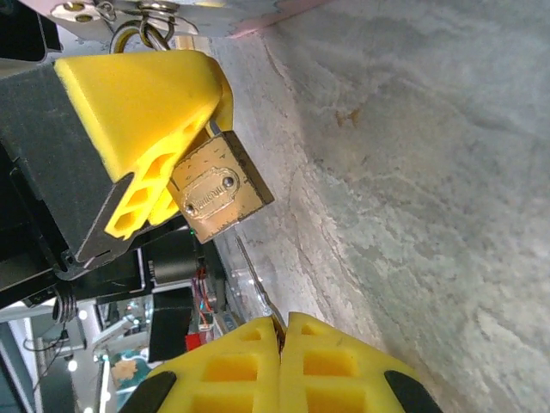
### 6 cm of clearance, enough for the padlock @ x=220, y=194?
yes

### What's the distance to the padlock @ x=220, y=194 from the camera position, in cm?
~10.1 cm

